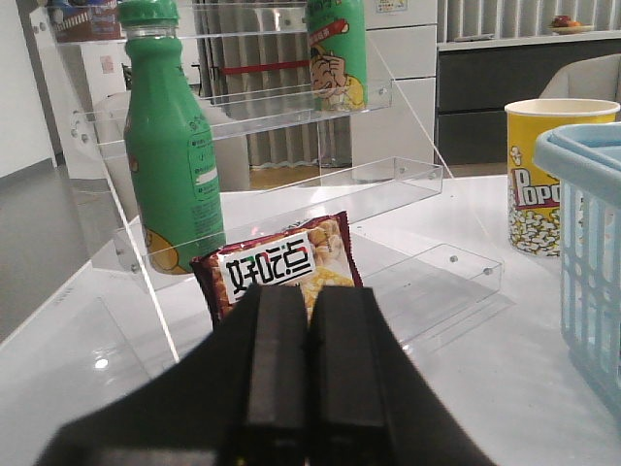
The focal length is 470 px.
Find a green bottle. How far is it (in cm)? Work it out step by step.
Position in the image: (169, 154)
Edges: (125, 141), (210, 128)
Span in pixels = √((210 − 125)² + (141 − 128)²) = 86 px
True span ≈ 6.4 cm
Depth = focal length × true span ÷ span in pixels = 470 × 6.4 ÷ 86 = 35.0 cm
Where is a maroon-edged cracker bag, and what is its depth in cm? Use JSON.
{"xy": [277, 263], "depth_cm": 37.4}
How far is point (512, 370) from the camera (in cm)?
39.9
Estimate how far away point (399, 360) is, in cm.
8.5
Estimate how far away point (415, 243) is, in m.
0.660
